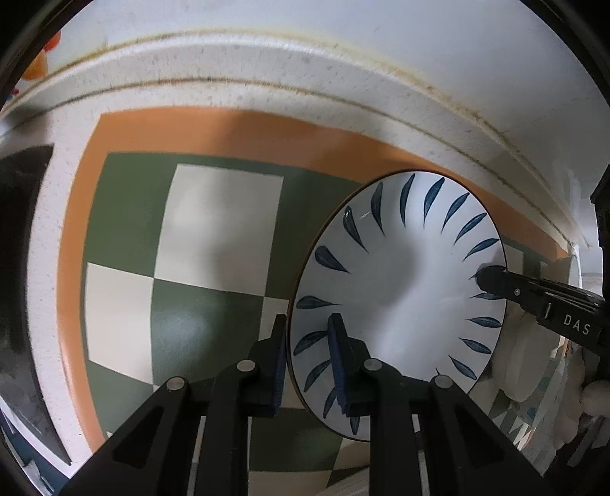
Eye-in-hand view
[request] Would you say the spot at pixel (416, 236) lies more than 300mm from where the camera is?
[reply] Nope.
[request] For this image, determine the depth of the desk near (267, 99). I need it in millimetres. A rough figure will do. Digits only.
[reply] 143
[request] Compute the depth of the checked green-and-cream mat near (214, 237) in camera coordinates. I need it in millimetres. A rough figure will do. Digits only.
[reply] 134
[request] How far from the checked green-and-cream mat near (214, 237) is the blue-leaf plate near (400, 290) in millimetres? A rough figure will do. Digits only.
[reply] 123
